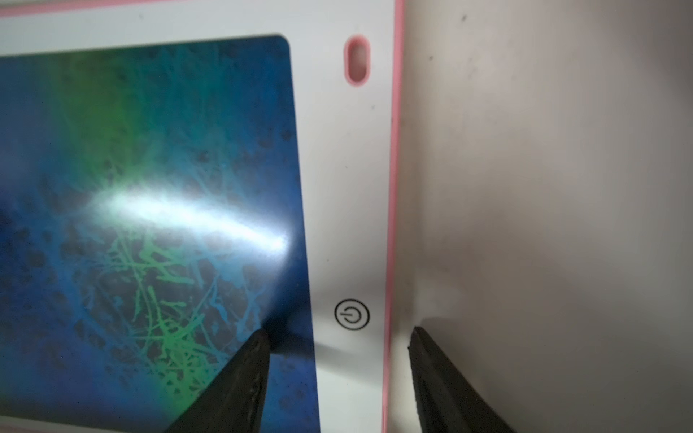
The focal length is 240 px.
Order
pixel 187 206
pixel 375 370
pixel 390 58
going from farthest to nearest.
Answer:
pixel 375 370
pixel 187 206
pixel 390 58

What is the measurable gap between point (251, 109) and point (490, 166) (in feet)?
0.246

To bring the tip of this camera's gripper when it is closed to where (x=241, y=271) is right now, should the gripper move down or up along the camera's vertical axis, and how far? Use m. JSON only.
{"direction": "up", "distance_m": 0.028}

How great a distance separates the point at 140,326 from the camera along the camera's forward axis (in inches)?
4.22

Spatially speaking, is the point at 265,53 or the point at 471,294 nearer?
the point at 265,53

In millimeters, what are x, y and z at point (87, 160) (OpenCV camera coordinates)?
(-86, -16, 83)

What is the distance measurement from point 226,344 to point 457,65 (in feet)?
0.437

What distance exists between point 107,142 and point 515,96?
0.127 m

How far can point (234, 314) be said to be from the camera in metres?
0.103

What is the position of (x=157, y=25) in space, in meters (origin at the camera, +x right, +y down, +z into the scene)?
(-0.050, -0.047, 0.066)

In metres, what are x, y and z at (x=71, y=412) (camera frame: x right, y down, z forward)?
(-0.142, 0.099, 0.127)

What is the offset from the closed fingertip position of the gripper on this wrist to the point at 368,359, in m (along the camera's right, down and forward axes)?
(0.011, 0.009, 0.009)

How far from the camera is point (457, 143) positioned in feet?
0.244

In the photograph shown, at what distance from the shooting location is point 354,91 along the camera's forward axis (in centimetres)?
6.7

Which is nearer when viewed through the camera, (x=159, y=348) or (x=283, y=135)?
(x=283, y=135)

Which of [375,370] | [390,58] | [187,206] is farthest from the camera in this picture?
[375,370]

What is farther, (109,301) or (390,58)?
(109,301)

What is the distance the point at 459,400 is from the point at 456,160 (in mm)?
62

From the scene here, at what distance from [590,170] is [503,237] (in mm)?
29

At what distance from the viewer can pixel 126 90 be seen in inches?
2.89

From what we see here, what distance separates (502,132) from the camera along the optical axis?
72mm

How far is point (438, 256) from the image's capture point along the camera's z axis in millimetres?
90

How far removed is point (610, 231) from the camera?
0.246 feet

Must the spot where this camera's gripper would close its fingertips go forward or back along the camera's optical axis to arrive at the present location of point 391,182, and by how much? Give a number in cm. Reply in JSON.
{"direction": "back", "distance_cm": 2.4}

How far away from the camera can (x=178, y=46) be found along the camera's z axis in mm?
67

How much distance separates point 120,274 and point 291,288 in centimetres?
7.0

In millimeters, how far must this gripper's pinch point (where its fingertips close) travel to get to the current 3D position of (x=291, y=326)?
24
